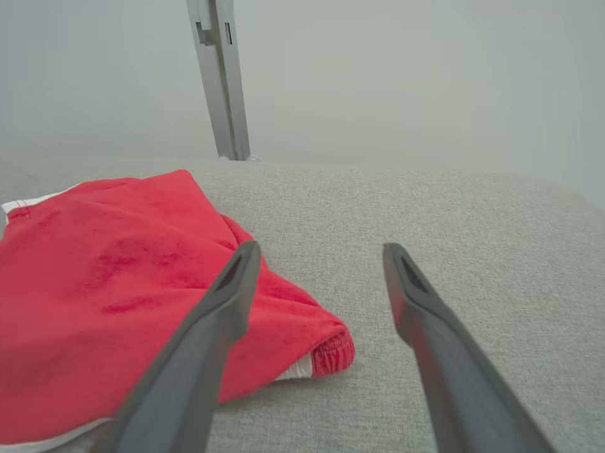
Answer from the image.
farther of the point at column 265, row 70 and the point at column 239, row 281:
The point at column 265, row 70
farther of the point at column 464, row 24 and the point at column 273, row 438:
The point at column 464, row 24
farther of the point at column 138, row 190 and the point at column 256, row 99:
The point at column 256, row 99
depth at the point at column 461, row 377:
6.2 cm
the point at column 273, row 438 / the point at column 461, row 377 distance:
12.6 cm
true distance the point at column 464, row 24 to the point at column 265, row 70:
37.0 cm
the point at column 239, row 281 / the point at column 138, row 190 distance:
19.1 cm
